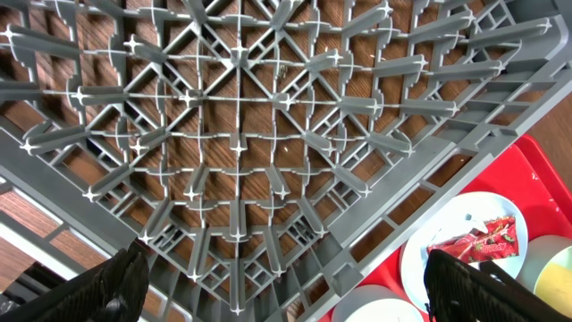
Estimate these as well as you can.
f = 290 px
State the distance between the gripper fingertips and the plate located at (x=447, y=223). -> Roughly 13.7 inches.
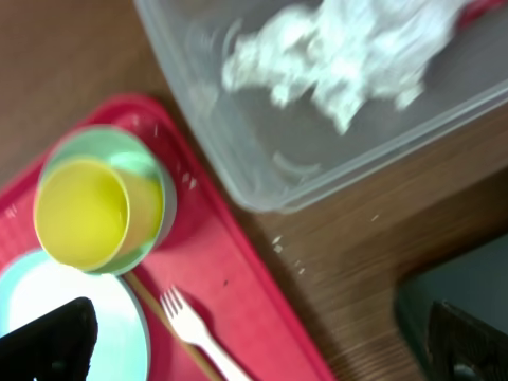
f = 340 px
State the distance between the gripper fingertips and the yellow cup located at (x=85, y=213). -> Roughly 8.1 inches.
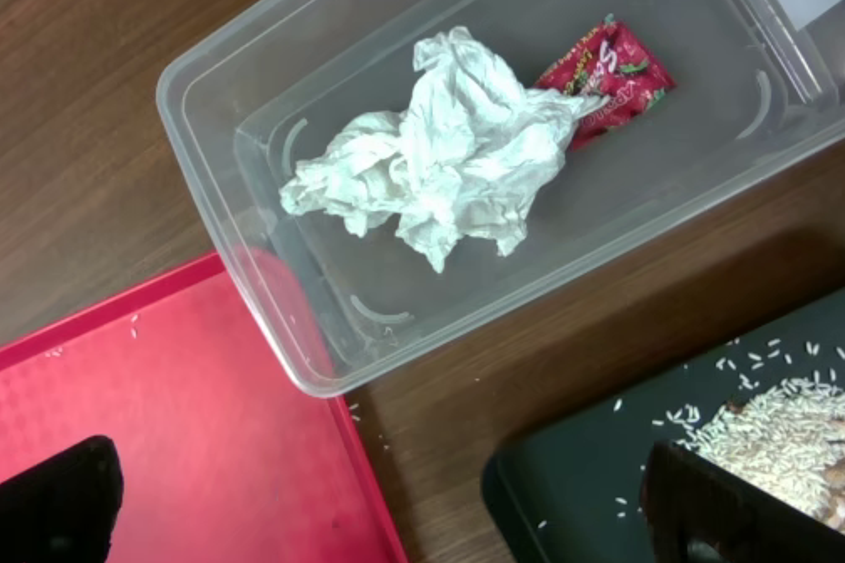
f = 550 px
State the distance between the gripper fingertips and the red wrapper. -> Roughly 11.3 inches.
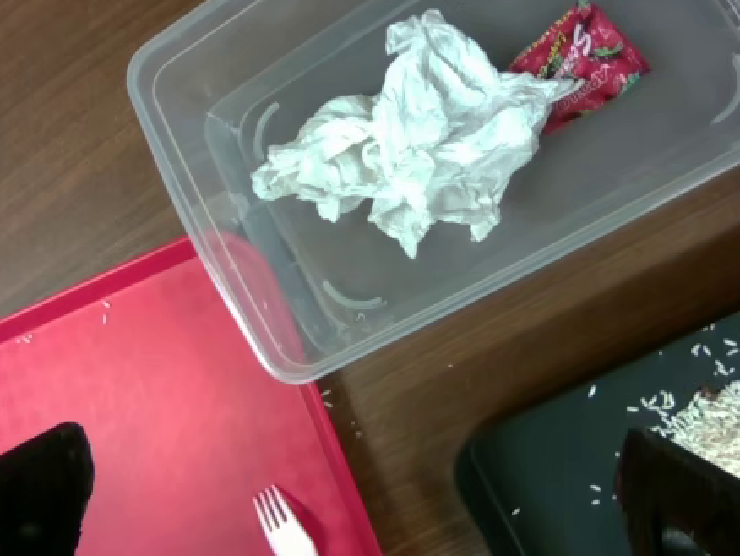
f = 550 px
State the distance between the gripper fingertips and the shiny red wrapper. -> Roughly 11.3 inches.
